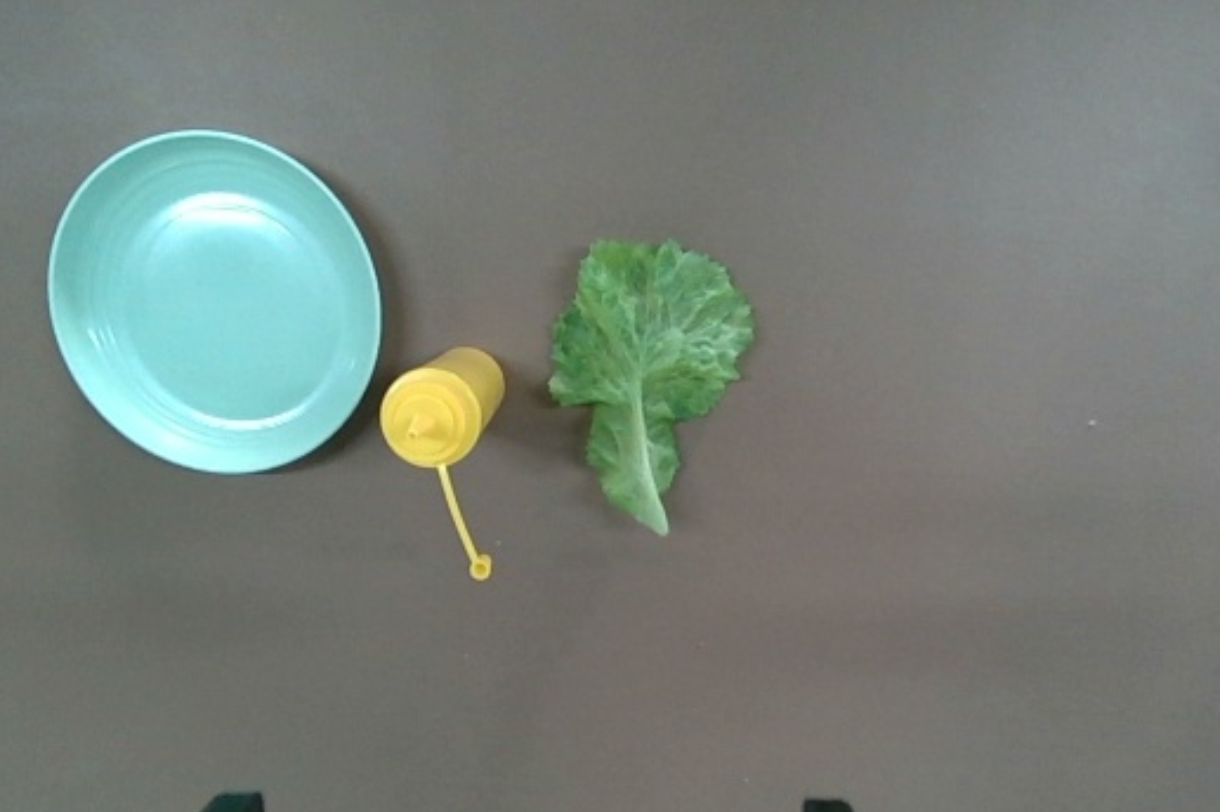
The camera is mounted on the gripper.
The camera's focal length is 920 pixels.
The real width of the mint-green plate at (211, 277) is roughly 19.5 centimetres.
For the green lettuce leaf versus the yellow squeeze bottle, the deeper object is the green lettuce leaf.
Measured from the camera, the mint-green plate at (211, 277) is 55.2 centimetres away.
